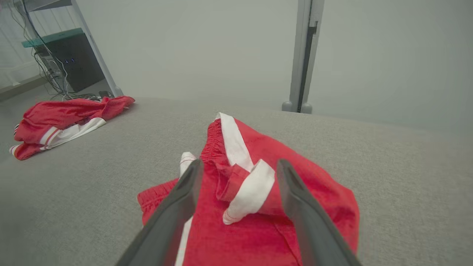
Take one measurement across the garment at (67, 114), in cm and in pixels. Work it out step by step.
Physical size ≈ 8.3 cm
Edge pixels: (62, 101), (77, 137)
Size in the image = √((77 − 62)² + (137 − 101)²) = 39 px
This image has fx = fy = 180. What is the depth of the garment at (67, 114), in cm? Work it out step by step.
Distance = focal length × physical size ÷ size in the image = 180 × 8.3 ÷ 39 = 38.3 cm
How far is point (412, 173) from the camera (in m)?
0.241
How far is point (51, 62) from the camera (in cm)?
154.4
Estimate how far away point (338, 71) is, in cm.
58.2
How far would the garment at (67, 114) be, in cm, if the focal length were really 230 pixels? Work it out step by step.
Distance = focal length × physical size ÷ size in the image = 230 × 8.3 ÷ 39 = 48.9 cm
